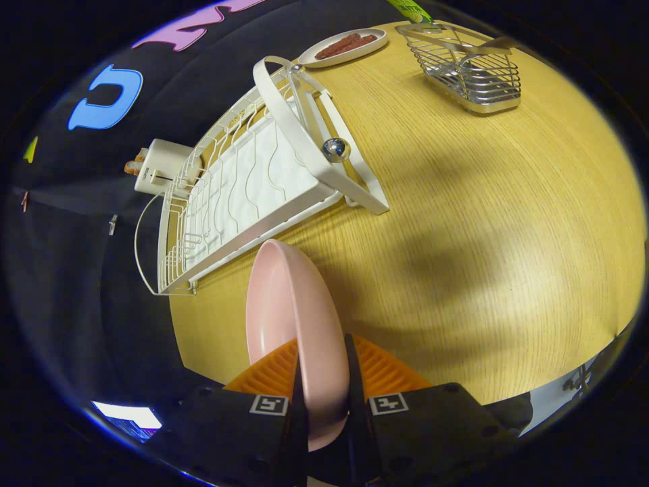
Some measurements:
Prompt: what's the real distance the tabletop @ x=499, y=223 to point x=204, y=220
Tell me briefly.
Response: The tabletop @ x=499, y=223 and point x=204, y=220 are 0.428 meters apart.

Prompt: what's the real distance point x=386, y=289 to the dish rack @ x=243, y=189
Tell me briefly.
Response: Point x=386, y=289 and the dish rack @ x=243, y=189 are 0.257 meters apart.

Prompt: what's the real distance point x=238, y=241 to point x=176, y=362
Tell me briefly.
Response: Point x=238, y=241 and point x=176, y=362 are 0.796 meters apart.

